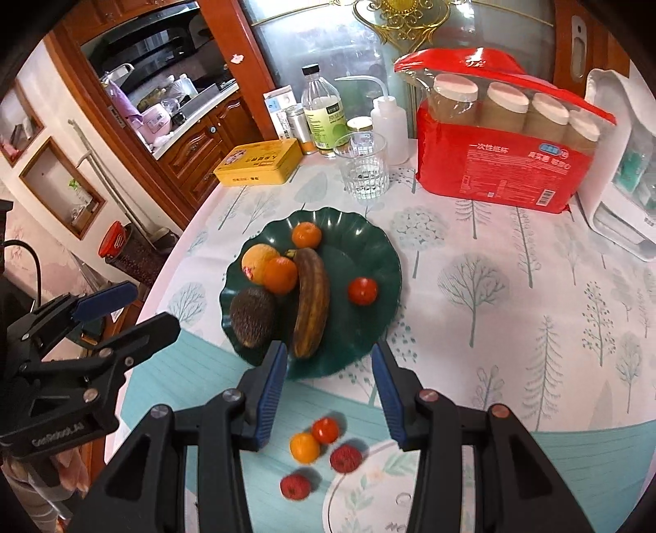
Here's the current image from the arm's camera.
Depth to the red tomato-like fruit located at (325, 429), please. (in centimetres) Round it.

22 centimetres

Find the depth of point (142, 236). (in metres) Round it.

1.08 metres

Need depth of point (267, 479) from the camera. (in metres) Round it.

0.22 metres

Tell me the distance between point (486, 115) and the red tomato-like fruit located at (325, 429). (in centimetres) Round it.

40 centimetres

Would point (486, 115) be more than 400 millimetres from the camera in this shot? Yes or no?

No

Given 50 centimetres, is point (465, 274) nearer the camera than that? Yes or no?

Yes

